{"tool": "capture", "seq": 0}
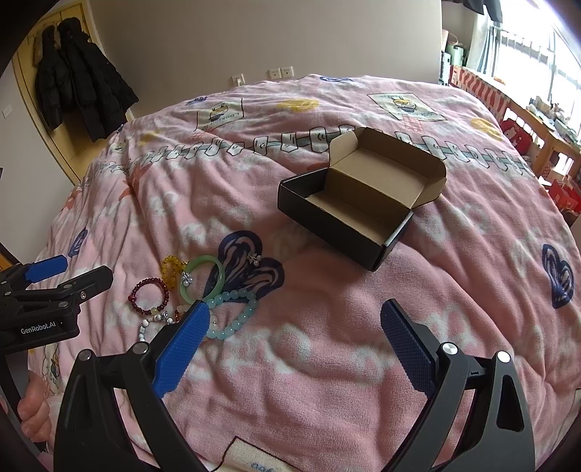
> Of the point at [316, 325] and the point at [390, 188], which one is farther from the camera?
Farther: the point at [390, 188]
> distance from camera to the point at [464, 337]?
Roughly 18 cm.
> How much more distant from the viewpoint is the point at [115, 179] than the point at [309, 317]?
Roughly 26 cm farther from the camera.
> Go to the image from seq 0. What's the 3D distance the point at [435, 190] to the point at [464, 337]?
20 cm or so.
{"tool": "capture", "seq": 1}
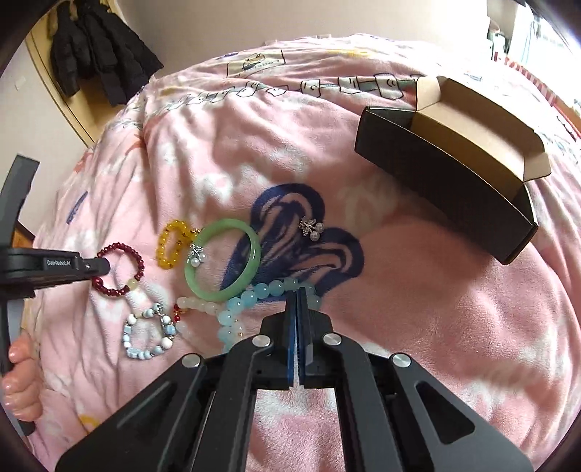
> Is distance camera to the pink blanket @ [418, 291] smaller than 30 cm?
Yes.
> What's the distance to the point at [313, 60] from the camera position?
Roughly 35 cm from the viewpoint.
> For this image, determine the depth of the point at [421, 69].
25 cm or so.
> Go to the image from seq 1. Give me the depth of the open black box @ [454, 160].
Approximately 10 cm.
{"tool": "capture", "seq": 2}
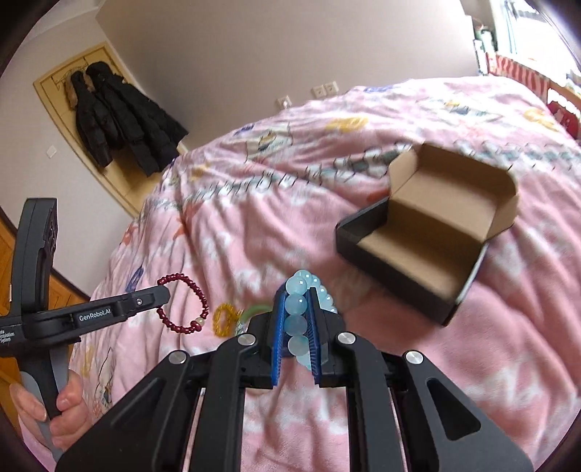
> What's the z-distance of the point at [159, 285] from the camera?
Roughly 18 cm.
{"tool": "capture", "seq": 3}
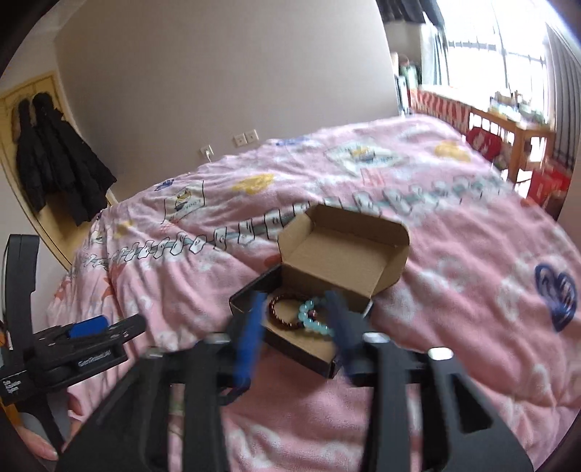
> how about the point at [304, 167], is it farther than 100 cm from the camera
No.
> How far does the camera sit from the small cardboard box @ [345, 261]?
I'd estimate 31 cm.
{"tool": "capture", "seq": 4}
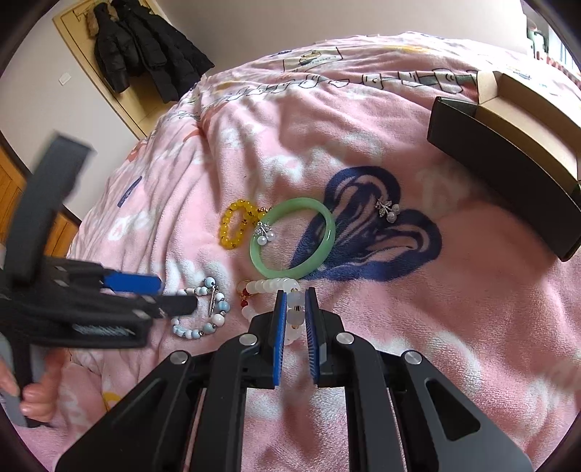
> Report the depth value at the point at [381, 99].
About 23 cm.
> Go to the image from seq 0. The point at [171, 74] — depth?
I'd say 129 cm.
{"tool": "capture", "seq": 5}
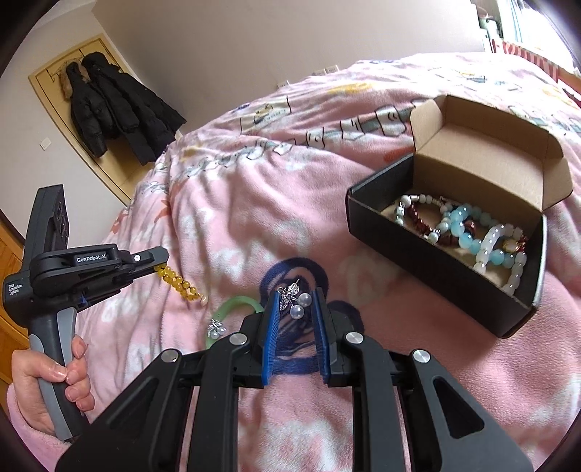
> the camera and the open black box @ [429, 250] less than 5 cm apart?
No.
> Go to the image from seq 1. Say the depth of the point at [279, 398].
Maybe 11 cm.
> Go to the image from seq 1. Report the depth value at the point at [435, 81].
Maybe 19 cm.
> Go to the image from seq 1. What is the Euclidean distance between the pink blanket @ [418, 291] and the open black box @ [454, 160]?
Somewhere around 9 cm.
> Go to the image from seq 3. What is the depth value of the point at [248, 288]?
Estimated at 28 cm.
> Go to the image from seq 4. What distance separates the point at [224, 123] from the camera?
That's 32 cm.
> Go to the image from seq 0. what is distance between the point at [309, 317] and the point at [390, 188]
Looks like 21 cm.
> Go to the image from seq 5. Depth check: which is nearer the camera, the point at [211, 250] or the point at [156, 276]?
The point at [211, 250], by the look of it.
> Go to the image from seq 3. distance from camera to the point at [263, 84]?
I'd estimate 130 cm.
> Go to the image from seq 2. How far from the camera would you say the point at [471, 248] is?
19 cm.
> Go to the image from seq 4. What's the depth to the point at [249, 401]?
It's roughly 11 cm from the lens.
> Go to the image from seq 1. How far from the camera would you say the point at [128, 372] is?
Around 14 cm.
